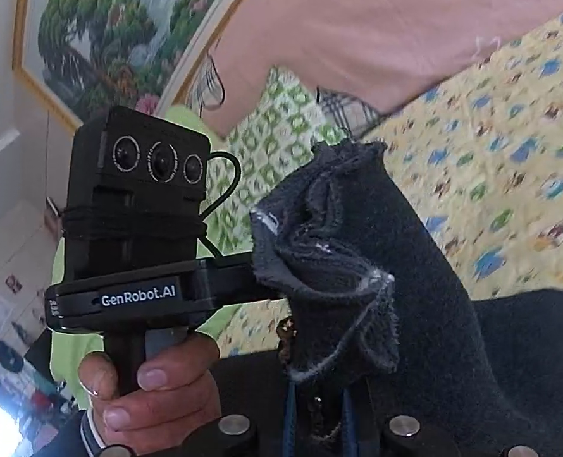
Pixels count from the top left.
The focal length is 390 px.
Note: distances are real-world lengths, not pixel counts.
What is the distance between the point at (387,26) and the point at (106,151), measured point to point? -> ~604 millimeters
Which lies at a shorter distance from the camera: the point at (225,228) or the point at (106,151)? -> It looks like the point at (106,151) is nearer.
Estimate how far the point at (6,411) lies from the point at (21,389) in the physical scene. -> That's roughly 335 millimeters.
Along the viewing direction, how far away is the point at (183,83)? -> Looks like 1253 millimeters.
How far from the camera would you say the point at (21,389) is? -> The point at (21,389) sits about 2433 millimeters away.
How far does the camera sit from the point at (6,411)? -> That's 2414 millimeters.
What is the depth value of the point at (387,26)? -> It's roughly 605 millimeters from the lens.
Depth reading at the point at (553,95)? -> Roughly 343 millimeters.
